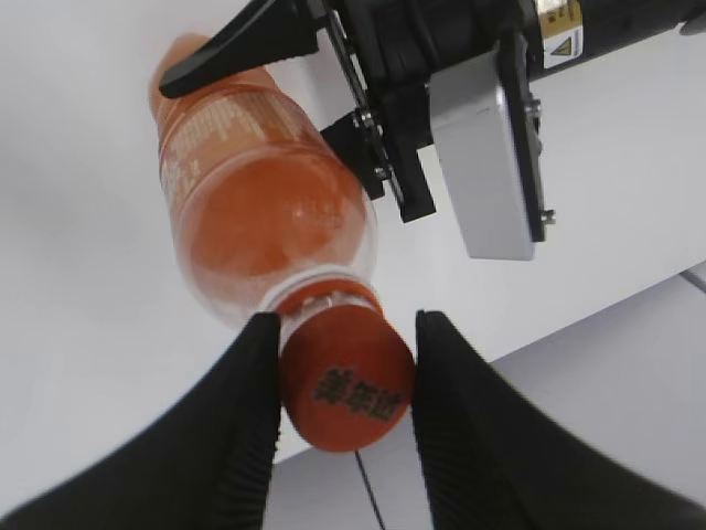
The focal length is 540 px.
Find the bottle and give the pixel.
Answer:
(265, 210)

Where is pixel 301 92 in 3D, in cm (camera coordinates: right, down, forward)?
(-3.3, -9.4, 33.5)

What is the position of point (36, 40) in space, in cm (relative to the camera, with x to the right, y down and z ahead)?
(-16.1, -10.4, 27.6)

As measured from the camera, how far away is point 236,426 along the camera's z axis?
0.261 ft

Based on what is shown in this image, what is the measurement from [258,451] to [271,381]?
1.4 cm

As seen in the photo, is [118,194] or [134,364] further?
[134,364]

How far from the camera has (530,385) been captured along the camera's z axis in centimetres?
61.7

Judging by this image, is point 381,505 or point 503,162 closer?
point 503,162

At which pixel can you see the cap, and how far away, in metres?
[349,381], 0.108 metres

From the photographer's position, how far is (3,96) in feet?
0.93

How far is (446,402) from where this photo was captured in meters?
0.09

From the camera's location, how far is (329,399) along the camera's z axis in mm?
108

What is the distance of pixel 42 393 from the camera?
0.39 meters

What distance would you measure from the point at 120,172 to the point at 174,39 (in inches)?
3.36

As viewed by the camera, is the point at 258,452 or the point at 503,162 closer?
the point at 258,452

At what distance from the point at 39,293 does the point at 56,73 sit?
0.469ft

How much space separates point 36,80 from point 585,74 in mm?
355

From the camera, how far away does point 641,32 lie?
0.711 feet

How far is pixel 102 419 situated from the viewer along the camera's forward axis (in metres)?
0.42
